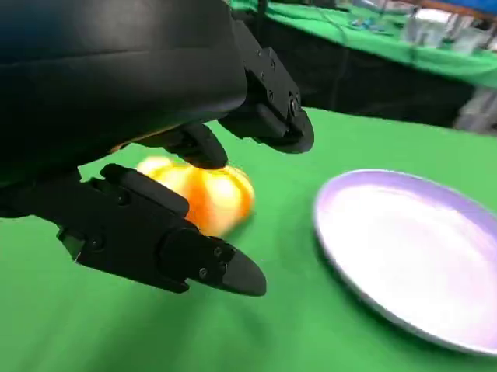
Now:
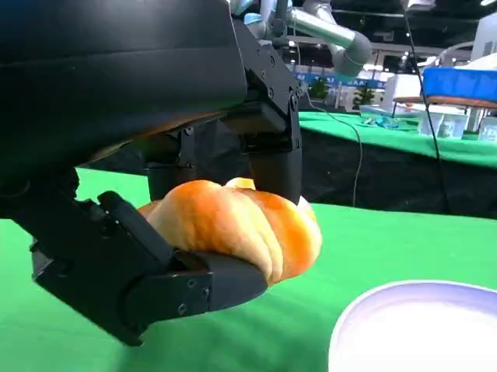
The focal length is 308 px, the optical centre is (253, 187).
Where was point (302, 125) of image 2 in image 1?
[291, 25]
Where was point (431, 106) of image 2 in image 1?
[418, 11]
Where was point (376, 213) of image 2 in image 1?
[349, 119]
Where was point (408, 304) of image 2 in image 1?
[360, 188]
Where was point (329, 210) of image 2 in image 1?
[312, 114]
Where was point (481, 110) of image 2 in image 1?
[465, 18]
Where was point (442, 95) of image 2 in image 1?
[430, 0]
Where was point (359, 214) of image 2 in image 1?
[336, 119]
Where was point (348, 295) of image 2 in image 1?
[322, 181]
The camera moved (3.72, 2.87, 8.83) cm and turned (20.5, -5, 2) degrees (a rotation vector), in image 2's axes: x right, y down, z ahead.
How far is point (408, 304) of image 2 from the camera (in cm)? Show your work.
Same point in image 1: (360, 188)
Lens distortion: small
Corrected for the turn = (360, 188) rotated by (-20.5, 5, -2) degrees = (402, 301)
Shift in x = 402 - 408 = -6 px, too small to triangulate
Depth by eye ~ 20.7 cm
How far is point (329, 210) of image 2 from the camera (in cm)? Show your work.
Same point in image 1: (312, 114)
Lens distortion: small
Corrected for the turn = (312, 114) rotated by (-20.5, 5, -2) degrees = (338, 223)
Shift in y = 223 - 210 = 13 px
Pixels from centre = 223 - 187 = 36 px
Depth = (focal length * move down - pixels from centre * move ahead) / shift = (308 * 2.87 - 36 * 8.83) / 13 = (883.96 - 317.88) / 13 = 566.08 / 13 = 43.5 cm
